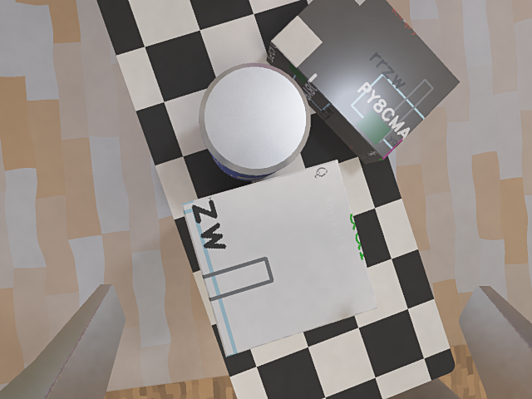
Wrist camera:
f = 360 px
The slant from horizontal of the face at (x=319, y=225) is 0 degrees.
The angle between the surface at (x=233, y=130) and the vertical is 90 degrees.
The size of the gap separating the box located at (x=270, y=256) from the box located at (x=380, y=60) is 7.1cm.
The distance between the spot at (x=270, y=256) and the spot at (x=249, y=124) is 11.3cm.
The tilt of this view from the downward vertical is 5 degrees.
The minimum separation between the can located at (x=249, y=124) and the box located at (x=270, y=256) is 0.4cm.
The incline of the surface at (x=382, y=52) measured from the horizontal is 0 degrees.
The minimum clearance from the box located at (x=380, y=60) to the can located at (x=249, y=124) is 2.9cm.
